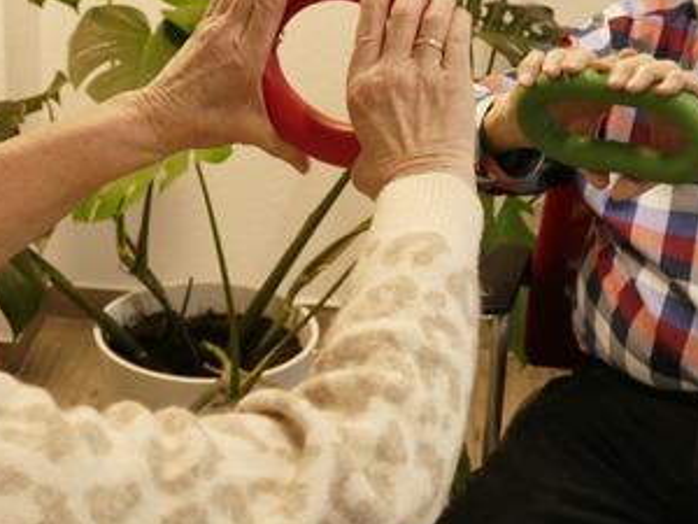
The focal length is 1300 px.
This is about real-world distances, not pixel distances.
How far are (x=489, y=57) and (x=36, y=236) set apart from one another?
4.97ft

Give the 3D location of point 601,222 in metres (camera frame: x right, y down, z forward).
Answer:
(0.32, -0.05, 1.68)

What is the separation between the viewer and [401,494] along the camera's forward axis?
784 mm

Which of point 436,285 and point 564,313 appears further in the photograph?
point 564,313

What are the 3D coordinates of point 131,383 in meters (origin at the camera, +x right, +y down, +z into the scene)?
(-0.34, 0.19, 2.03)

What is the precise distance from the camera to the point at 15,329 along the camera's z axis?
192 cm

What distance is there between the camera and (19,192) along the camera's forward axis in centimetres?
115

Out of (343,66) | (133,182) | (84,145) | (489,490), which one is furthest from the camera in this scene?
(343,66)

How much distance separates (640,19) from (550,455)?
1.89 ft

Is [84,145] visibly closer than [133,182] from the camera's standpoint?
Yes

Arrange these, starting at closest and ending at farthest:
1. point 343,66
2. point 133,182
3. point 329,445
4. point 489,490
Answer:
point 329,445 < point 489,490 < point 133,182 < point 343,66

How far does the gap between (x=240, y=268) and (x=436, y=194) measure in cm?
199

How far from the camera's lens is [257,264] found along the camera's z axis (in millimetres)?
2861

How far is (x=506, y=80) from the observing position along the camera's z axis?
164 centimetres

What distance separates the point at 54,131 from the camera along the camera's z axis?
119 centimetres

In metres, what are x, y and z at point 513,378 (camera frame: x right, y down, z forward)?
(0.35, 0.25, 2.80)

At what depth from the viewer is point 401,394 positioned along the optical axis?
2.61 ft

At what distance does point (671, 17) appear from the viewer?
169 cm

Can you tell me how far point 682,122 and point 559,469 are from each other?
18.5 inches

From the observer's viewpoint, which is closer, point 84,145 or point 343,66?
point 84,145

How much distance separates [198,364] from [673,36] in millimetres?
914

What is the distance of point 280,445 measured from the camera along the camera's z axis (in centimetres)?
79

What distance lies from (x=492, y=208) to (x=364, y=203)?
82cm
